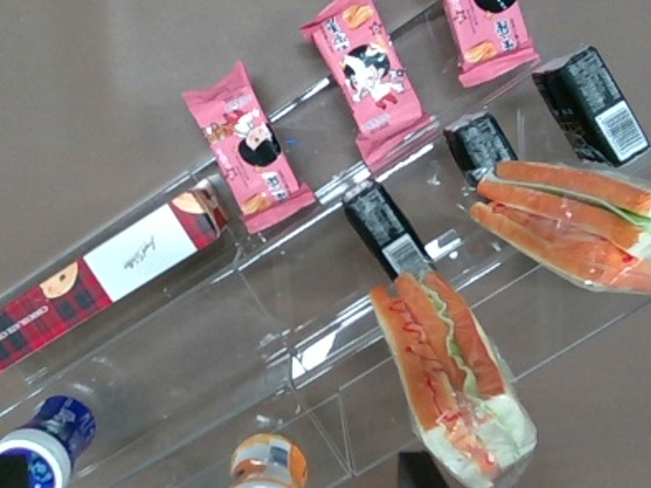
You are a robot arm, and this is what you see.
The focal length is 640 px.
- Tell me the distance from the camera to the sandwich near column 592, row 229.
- Around 32.2 cm.
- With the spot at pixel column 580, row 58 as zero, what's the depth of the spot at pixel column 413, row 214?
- Around 15.4 cm.
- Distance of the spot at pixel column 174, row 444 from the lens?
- Around 57.5 cm.
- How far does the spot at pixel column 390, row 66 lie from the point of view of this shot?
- Around 47.2 cm.
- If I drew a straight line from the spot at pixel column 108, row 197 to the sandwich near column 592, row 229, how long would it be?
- Around 39.2 cm.
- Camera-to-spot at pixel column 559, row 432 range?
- Around 58.8 cm.
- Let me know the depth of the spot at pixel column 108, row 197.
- Around 54.6 cm.
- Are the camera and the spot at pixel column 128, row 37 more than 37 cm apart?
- Yes.
